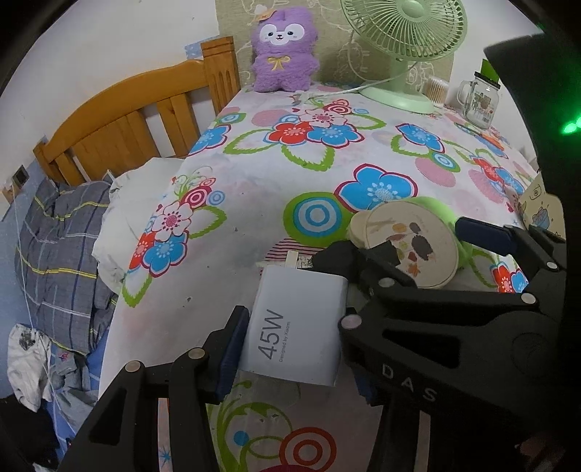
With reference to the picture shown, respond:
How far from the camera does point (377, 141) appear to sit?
238 millimetres

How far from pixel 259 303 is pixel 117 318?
0.121 meters

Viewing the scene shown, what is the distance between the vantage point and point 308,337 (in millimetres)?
94

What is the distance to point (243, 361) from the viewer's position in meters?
0.089

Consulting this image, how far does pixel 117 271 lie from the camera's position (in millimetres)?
272

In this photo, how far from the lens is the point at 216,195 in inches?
7.44

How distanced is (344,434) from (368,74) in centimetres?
64.0

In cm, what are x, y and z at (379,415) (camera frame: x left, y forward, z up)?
(-4.7, 9.2, -8.8)

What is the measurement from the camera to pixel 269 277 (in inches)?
4.45

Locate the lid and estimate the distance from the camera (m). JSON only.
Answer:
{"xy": [410, 245], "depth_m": 0.131}

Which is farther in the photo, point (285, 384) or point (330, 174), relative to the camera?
point (330, 174)

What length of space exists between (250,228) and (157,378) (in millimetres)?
123

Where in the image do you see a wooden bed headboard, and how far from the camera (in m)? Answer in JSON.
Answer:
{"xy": [138, 119], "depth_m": 0.439}

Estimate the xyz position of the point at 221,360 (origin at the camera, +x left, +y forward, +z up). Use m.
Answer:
(0.026, 0.072, -0.039)

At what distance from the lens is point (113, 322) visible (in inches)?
4.85

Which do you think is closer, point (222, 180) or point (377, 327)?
point (377, 327)

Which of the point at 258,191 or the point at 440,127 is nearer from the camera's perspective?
the point at 258,191

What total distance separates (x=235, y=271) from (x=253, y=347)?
0.065 meters

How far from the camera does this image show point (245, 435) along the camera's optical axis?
0.089 meters
